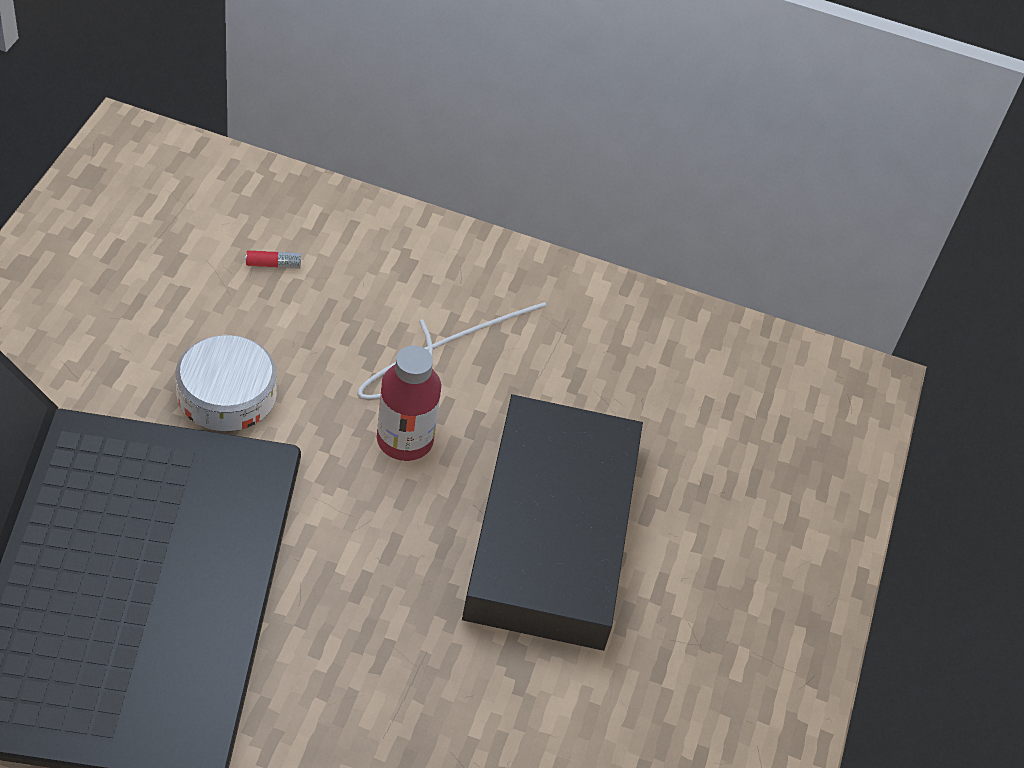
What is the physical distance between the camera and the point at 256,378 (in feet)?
4.455

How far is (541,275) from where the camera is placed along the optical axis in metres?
1.523

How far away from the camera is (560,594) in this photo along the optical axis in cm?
125.6

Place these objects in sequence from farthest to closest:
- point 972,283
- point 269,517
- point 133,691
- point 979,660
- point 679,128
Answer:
point 972,283
point 979,660
point 679,128
point 269,517
point 133,691

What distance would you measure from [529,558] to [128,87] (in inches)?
76.28

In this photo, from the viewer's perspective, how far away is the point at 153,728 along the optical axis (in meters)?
1.171

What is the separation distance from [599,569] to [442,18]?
765 millimetres

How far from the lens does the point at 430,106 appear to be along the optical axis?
1882 millimetres

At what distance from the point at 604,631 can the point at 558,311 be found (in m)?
0.361

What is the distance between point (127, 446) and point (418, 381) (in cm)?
25.0

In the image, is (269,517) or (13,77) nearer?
(269,517)

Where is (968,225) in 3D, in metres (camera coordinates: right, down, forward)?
(0.851, -0.296, 2.985)

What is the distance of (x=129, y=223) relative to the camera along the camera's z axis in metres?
1.500

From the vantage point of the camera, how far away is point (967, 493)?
2.580 metres

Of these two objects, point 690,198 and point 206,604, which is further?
point 690,198

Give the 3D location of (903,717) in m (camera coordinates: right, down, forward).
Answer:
(0.564, 0.480, 2.304)

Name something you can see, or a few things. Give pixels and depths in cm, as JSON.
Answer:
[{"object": "battery", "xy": [273, 259], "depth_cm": 147.7}]

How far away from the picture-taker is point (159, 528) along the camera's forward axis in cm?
127.8
